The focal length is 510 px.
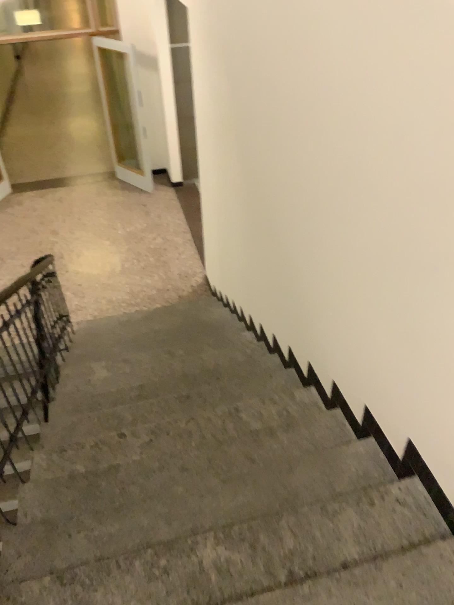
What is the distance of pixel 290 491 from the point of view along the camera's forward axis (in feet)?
6.64

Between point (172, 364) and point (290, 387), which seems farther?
point (172, 364)

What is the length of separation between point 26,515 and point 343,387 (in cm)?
157

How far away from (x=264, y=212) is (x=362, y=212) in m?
1.37

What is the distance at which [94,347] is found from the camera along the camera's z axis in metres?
4.38

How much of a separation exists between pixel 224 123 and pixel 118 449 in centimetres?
263

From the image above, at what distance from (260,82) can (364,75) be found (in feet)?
3.99

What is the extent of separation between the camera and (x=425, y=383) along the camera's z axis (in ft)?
5.72

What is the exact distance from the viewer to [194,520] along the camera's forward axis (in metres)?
1.92

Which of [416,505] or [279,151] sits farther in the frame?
[279,151]

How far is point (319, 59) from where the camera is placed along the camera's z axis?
81.5 inches

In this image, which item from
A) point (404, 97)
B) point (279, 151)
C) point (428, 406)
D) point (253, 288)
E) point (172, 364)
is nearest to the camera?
point (404, 97)

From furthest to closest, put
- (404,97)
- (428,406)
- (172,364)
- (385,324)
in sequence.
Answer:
(172,364)
(385,324)
(428,406)
(404,97)

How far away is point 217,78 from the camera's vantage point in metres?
3.78

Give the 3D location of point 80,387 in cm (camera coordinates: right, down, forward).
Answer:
(-100, 63, 346)

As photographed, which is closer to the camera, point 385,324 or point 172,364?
point 385,324

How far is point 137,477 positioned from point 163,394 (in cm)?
91

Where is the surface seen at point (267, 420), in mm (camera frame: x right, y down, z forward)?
(213, 645, 2615)

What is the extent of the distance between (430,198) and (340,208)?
26.5 inches

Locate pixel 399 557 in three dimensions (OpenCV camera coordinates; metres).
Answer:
(0.55, 0.84, 1.62)

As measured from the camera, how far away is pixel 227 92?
380 centimetres

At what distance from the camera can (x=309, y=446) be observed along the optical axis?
2293 mm

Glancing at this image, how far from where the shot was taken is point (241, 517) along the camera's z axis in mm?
1904
